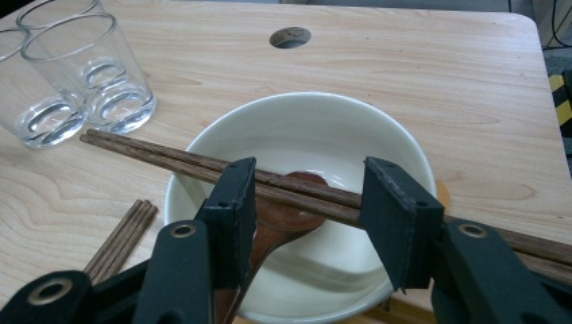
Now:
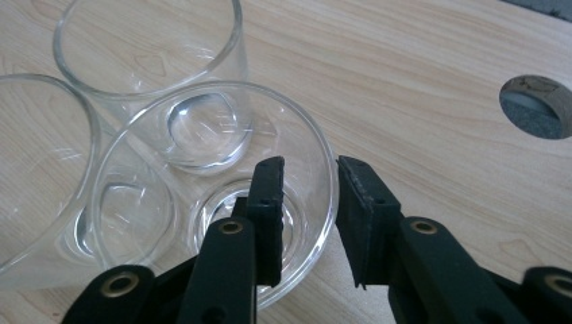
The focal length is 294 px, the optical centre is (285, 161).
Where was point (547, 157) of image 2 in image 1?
[287, 54]
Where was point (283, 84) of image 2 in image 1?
[155, 57]
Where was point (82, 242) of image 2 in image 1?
[33, 125]
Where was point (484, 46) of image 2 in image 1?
[266, 21]
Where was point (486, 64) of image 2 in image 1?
[266, 28]
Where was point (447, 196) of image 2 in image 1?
[232, 79]
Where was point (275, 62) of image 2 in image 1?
[152, 50]
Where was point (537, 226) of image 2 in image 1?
[276, 79]
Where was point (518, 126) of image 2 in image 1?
[277, 47]
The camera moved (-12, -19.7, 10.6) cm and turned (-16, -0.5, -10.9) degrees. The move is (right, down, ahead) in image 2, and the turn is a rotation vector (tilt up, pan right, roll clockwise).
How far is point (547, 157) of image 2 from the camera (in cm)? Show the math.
In image 1: (287, 54)
Lens distortion: small
Corrected for the turn = (287, 54) rotated by (16, 0.5, 10.9) degrees = (322, -49)
Parallax in x = 322 - 547 = -225 px
Pixels from centre = 322 - 285 = 37 px
Depth = (focal length * move right - pixels from centre * move ahead) / parallax = (294 * (-12) - 37 * 10.6) / (-225) = (-3528 - 392.2) / (-225) = -3920.2 / (-225) = 17.4 cm
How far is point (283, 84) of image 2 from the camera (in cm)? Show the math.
In image 1: (155, 57)
Lens distortion: small
Corrected for the turn = (155, 57) rotated by (16, 0.5, 10.9) degrees = (170, -76)
Parallax in y = -76 - 84 = -160 px
Pixels from centre = -76 - 161 = -237 px
Depth = (focal length * move down - pixels from centre * move ahead) / parallax = (294 * (-19.7) - (-237) * 10.6) / (-160) = (-5791.8 - (-2512.2)) / (-160) = -3279.6 / (-160) = 20.5 cm
